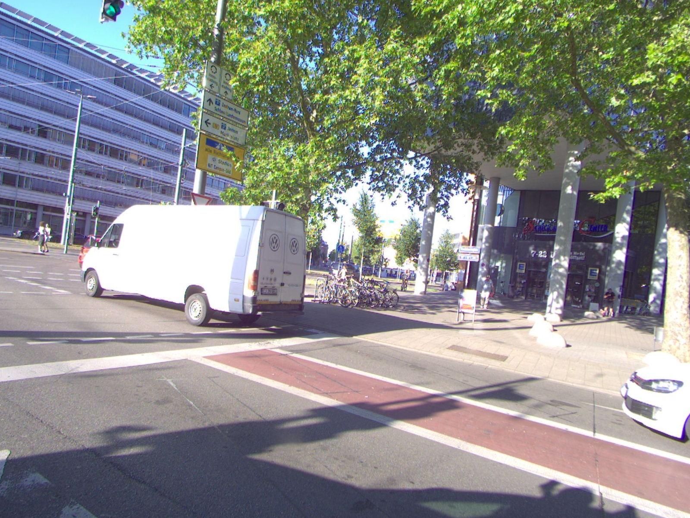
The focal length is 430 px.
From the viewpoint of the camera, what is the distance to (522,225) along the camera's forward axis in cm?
3898

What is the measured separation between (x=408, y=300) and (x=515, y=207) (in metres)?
20.8

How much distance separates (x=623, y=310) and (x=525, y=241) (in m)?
8.29

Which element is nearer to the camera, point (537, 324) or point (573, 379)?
point (573, 379)

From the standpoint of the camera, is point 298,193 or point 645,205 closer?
point 298,193

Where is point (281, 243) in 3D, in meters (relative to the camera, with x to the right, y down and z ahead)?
(-1.33, -0.31, 8.81)

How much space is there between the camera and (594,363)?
398 inches

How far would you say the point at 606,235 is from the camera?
104 feet

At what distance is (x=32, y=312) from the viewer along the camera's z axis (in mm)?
7819

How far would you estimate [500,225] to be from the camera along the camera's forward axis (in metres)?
40.0

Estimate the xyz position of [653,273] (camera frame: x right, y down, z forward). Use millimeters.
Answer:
(23068, 1064, 32988)

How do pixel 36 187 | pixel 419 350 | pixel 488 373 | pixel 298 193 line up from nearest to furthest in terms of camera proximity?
1. pixel 488 373
2. pixel 419 350
3. pixel 298 193
4. pixel 36 187

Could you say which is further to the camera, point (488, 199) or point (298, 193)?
point (488, 199)

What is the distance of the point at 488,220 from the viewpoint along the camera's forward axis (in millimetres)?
35699

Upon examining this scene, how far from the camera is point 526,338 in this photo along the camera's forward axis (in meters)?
14.1

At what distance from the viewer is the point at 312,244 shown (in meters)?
9.72

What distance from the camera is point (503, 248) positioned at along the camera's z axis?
1556 inches

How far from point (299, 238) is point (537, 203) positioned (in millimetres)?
36551

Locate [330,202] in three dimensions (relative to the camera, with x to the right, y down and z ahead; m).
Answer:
(-0.53, -1.95, 15.33)

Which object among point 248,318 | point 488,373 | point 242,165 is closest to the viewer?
point 488,373

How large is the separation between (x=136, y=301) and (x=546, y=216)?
1596 inches

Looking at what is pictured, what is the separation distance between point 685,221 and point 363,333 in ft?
29.8

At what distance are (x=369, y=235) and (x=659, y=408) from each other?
32.4m
